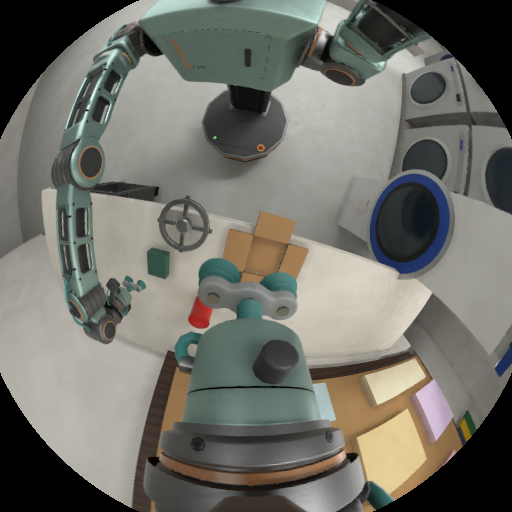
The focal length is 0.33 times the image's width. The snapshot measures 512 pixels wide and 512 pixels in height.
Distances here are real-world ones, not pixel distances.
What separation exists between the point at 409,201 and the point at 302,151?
886 mm

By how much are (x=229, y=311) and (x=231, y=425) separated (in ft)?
2.323

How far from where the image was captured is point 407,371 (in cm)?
77.3

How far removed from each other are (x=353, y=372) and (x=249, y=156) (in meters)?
1.653

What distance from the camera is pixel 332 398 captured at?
672mm

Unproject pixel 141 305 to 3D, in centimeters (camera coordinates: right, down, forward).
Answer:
(-56.5, 24.4, 68.0)

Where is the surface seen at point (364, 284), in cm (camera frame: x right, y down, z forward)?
(50.7, 13.3, 67.3)

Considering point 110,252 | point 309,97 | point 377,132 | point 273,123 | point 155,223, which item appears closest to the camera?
point 155,223

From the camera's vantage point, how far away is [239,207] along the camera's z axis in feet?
4.389

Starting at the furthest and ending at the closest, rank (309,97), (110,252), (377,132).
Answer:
1. (377,132)
2. (309,97)
3. (110,252)

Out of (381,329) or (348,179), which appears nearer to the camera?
(381,329)

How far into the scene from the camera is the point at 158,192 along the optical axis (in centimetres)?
123.4

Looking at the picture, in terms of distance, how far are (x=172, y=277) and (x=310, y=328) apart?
68.8 cm

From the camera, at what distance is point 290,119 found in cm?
102.7

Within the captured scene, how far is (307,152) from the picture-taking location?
1152 millimetres

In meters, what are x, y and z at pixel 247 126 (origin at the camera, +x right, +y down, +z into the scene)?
(-0.054, -0.822, 0.858)

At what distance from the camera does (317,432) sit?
0.024 metres

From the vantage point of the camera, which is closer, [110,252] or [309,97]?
[110,252]

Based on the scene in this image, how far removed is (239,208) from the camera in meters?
1.341

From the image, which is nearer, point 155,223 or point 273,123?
point 155,223

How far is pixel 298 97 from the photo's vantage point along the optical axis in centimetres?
93.0

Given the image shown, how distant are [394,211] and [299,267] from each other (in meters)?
0.746

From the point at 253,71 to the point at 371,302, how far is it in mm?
1041
